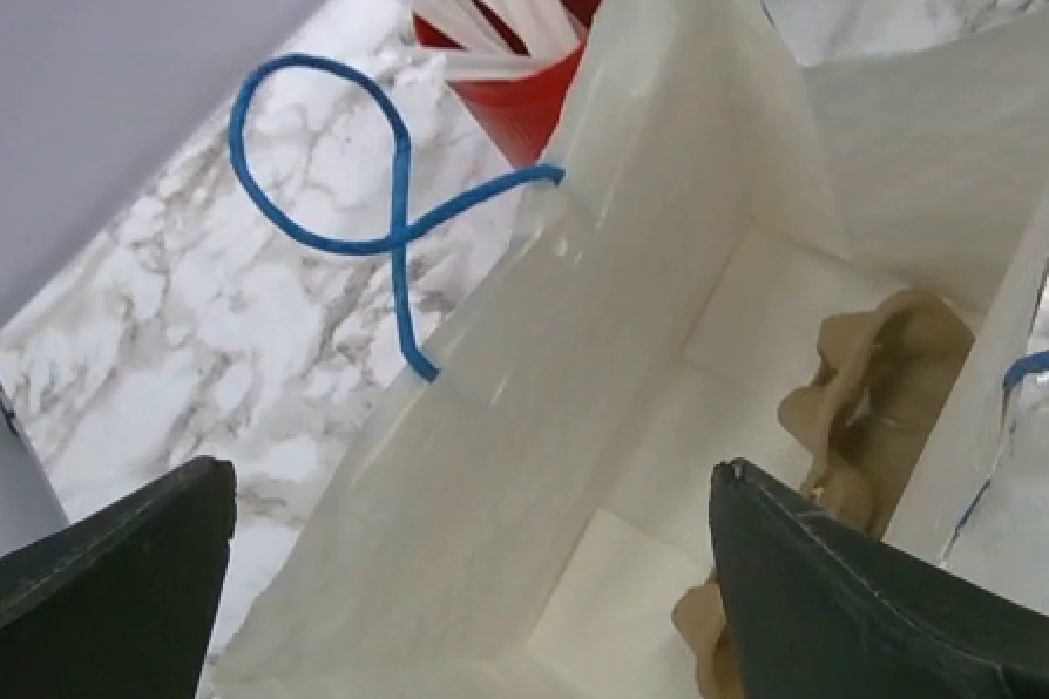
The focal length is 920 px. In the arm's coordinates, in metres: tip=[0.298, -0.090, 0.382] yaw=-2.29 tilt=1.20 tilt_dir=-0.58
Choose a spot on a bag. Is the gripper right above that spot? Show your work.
Bag: pixel (463, 667)
Where the gripper would land: (736, 596)
Offset right in the image ≈ -0.116 m
Offset up in the image ≈ -0.034 m
Image right, in the arm's axes = (cos(yaw), sin(yaw)) = (cos(-2.29), sin(-2.29)) = (-0.659, -0.752)
Image up, in the arm's axes = (-sin(yaw), cos(yaw)) = (0.752, -0.659)
Move = offset right * image right + offset up * image up = -0.116 * (-0.659, -0.752) + (-0.034) * (0.752, -0.659) = (0.051, 0.110) m
New position = tip + move = (0.298, -0.090) + (0.051, 0.110) = (0.349, 0.020) m
Length of the move = sqrt(0.051^2 + 0.110^2) = 0.121 m
Lined up (within 0.02 m)? 0.121 >= 0.02, so no
